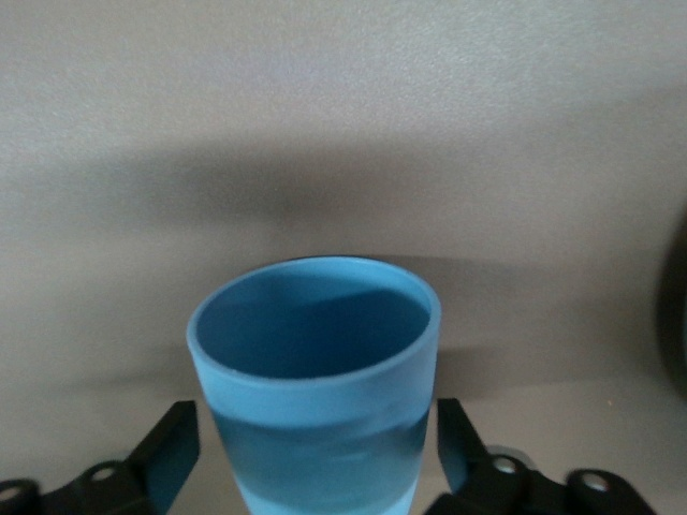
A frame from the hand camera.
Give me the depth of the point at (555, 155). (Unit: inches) 5.8
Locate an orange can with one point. No orange can visible.
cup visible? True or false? True.
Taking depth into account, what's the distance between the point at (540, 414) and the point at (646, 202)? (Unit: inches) 3.9
